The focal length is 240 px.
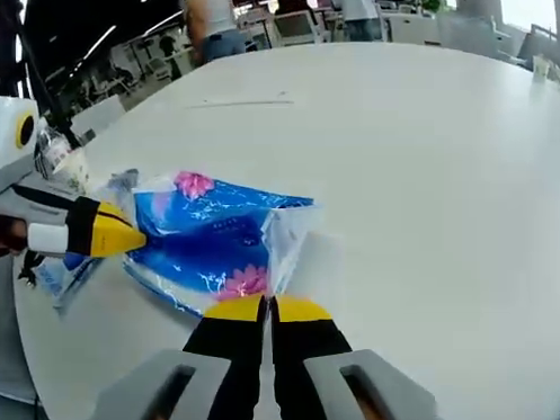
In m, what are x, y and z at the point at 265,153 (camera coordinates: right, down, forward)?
(-0.017, -0.067, 0.279)

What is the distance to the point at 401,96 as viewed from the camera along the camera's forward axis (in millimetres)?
317

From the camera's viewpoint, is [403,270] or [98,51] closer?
[403,270]

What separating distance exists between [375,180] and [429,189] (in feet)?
0.176

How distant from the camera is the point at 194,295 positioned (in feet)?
0.453

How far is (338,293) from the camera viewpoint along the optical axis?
0.488 ft

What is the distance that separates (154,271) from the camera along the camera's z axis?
15.4cm

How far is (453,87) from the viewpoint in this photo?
0.315 m

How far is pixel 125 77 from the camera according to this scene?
4.141 m

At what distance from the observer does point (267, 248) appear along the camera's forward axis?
137mm

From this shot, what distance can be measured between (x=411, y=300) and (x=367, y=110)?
0.266 m

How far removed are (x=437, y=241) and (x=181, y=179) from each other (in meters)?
0.215

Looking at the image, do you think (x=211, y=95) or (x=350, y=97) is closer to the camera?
(x=350, y=97)

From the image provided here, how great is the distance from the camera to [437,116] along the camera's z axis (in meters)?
0.259

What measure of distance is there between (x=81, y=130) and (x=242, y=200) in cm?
231.0

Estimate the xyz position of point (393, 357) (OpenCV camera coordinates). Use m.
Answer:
(0.068, 0.088, 0.110)

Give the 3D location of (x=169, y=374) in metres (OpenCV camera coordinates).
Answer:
(-0.030, 0.048, 0.051)

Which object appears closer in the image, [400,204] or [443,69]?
[400,204]

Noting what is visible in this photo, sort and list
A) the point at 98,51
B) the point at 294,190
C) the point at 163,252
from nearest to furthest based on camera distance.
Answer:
the point at 163,252 < the point at 294,190 < the point at 98,51

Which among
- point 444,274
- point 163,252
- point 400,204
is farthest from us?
point 400,204

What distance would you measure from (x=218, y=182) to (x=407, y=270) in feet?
0.530

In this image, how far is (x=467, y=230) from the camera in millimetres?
148

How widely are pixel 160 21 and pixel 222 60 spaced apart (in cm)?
531.3
